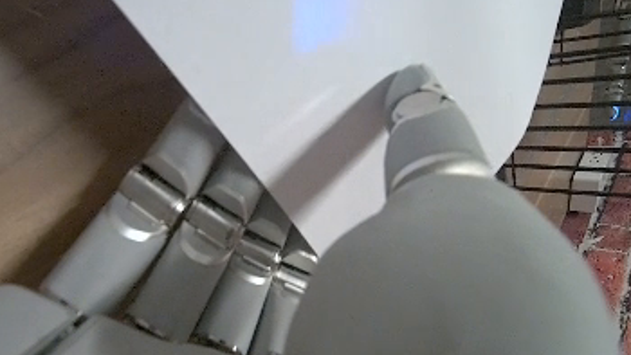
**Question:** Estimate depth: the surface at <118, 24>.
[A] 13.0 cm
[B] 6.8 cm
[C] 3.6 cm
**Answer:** A

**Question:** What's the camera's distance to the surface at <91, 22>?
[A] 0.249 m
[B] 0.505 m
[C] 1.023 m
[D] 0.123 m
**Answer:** D

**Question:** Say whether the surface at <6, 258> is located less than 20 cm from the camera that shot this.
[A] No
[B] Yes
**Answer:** B

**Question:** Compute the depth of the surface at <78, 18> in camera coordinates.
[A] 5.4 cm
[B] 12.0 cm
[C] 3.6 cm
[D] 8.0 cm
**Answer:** B

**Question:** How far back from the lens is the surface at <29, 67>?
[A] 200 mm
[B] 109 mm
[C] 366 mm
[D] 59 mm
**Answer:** B

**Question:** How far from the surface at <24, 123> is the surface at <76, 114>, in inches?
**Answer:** 0.6 in.

